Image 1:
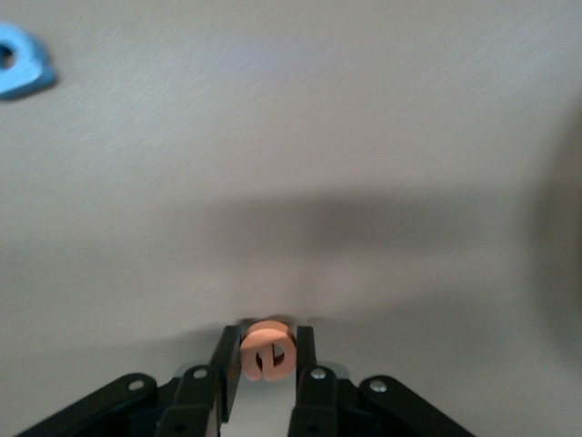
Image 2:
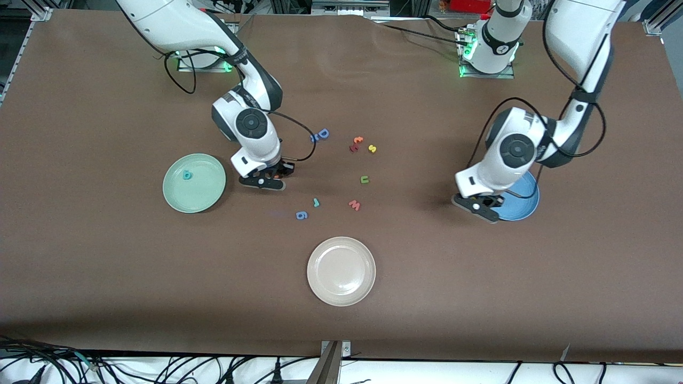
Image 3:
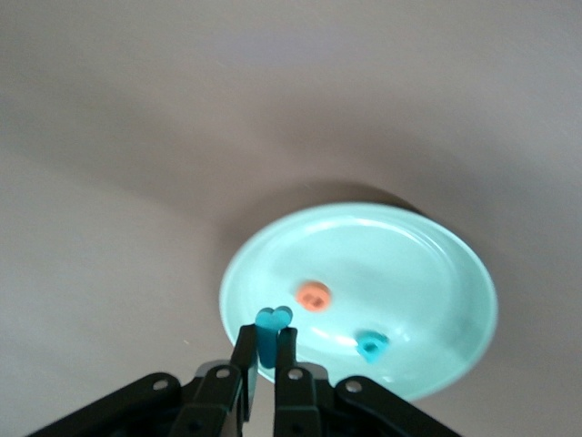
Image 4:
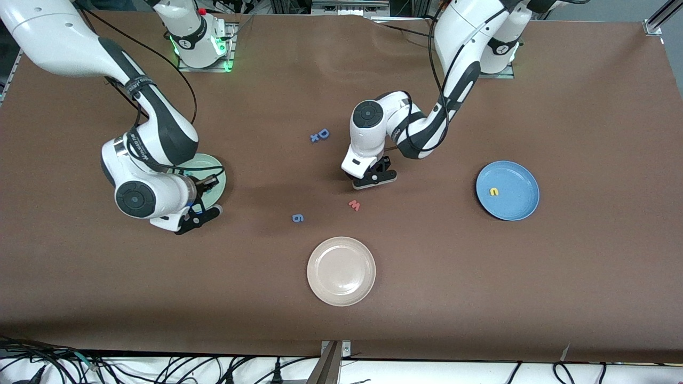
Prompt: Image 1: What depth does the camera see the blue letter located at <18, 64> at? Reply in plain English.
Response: The camera sees the blue letter located at <18, 64> at a depth of 138 millimetres.

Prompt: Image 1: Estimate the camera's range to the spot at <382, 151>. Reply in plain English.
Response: Relative to the camera, the spot at <382, 151> sits at a depth of 158 millimetres.

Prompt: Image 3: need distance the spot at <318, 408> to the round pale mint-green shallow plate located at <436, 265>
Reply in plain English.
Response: The Euclidean distance from the spot at <318, 408> to the round pale mint-green shallow plate located at <436, 265> measures 175 millimetres.

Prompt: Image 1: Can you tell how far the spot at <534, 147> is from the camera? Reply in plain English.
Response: The photo places the spot at <534, 147> at a depth of 161 millimetres.

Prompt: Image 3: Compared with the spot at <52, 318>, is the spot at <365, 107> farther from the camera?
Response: Nope.

